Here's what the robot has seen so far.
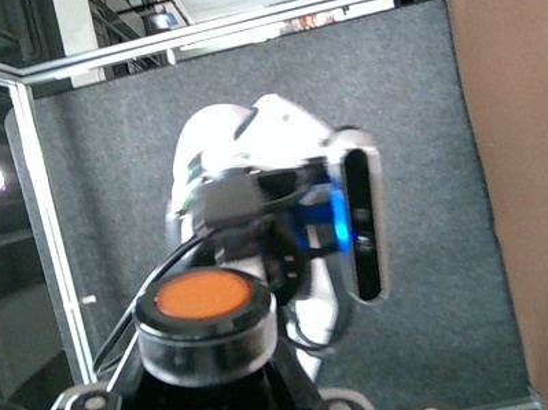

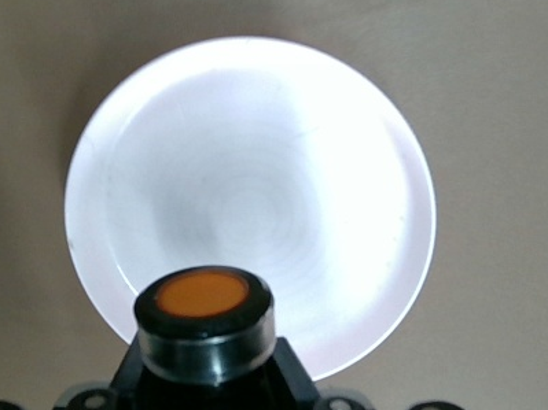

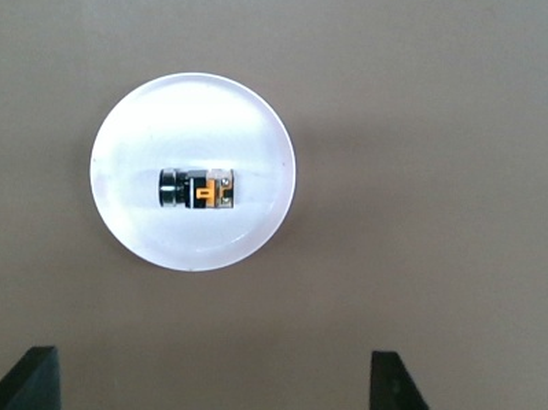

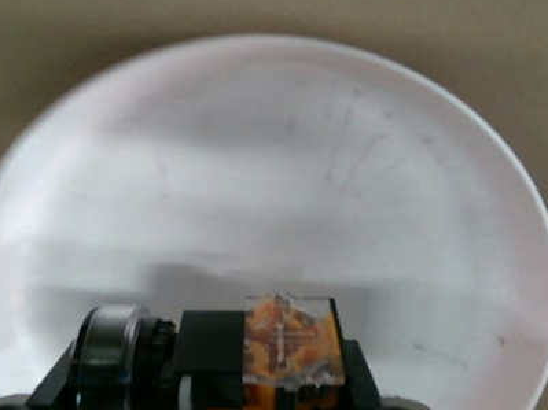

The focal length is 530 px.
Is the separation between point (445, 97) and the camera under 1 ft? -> yep
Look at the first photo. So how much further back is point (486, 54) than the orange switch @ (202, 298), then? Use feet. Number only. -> 3.6
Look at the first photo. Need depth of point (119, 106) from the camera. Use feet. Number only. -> 5.0
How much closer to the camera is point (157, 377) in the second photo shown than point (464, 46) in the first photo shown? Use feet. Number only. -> 3.9
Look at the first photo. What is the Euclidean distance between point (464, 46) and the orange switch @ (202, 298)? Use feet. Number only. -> 4.5
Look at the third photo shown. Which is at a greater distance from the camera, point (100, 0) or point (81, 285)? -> point (81, 285)
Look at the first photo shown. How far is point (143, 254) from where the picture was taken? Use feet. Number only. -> 5.1
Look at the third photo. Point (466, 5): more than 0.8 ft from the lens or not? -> yep
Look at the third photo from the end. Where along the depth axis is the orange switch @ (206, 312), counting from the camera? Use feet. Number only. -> 0.4
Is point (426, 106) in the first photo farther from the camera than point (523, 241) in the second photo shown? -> yep
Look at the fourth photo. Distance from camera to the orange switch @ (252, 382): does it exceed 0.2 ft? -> yep
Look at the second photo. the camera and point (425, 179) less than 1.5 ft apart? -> yep
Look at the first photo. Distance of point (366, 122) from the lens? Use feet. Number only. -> 4.8
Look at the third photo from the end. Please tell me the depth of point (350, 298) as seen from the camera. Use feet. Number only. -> 1.0
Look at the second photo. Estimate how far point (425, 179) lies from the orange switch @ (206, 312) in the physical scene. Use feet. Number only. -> 0.5
